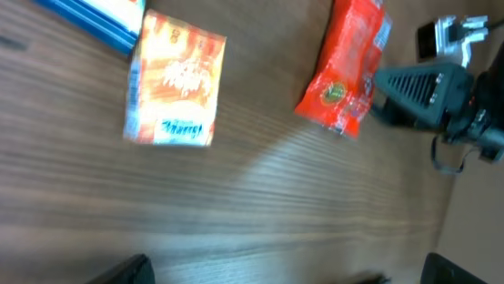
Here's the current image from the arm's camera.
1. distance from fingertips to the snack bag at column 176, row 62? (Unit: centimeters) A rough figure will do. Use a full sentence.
The Euclidean distance from the gripper fingertips to the snack bag at column 176, row 62 is 14 cm.
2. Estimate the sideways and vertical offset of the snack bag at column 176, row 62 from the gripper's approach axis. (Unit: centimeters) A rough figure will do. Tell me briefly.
You'd move 7 cm to the left and 5 cm up.
